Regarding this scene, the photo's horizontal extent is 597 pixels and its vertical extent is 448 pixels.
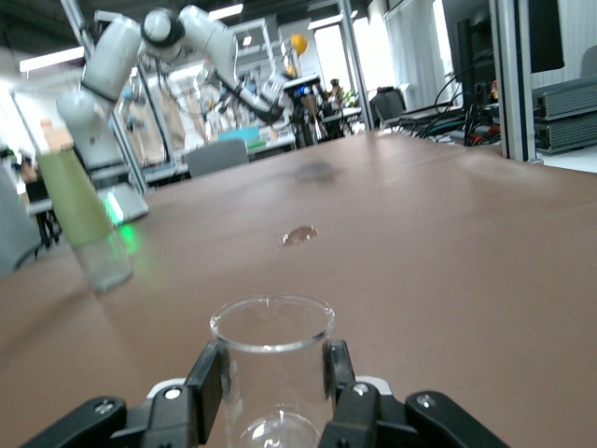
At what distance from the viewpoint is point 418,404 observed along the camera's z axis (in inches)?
4.15

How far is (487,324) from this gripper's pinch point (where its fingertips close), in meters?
0.210

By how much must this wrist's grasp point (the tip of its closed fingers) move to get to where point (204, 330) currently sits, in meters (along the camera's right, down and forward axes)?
(-0.095, 0.056, 0.234)

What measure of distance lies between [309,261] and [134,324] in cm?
24.0

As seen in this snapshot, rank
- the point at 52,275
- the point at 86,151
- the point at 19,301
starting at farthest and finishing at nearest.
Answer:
1. the point at 86,151
2. the point at 52,275
3. the point at 19,301

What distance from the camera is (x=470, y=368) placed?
0.255m

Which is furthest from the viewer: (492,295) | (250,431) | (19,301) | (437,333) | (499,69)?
(19,301)

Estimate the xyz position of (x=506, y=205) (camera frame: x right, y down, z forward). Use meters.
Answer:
(0.289, -0.028, 0.505)

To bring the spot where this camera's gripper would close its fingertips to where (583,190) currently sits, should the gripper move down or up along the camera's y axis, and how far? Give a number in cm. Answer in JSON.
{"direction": "up", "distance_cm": 10.6}

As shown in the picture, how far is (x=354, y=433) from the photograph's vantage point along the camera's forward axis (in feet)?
0.288

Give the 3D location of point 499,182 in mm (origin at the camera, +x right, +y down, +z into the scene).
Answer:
(328, -71, 591)

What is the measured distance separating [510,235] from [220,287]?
37.1 centimetres

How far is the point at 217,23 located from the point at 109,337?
33.73 inches

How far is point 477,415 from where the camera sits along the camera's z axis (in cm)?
22.0

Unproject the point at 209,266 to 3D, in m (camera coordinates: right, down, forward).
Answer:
(-0.148, 0.067, 0.587)

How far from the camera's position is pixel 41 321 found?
543 millimetres

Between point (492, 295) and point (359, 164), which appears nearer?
point (492, 295)

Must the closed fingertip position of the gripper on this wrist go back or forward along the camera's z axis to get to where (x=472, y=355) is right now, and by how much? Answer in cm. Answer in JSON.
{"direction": "forward", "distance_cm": 10.2}

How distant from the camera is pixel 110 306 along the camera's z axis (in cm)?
52.9

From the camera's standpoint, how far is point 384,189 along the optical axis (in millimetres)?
741

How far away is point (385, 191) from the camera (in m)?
0.731

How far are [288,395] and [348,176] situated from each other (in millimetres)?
845

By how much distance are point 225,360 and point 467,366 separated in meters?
0.198

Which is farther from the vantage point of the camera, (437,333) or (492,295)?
(492,295)

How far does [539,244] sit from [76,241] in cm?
64.2

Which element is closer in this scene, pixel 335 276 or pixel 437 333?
pixel 437 333

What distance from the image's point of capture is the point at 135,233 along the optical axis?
0.970m
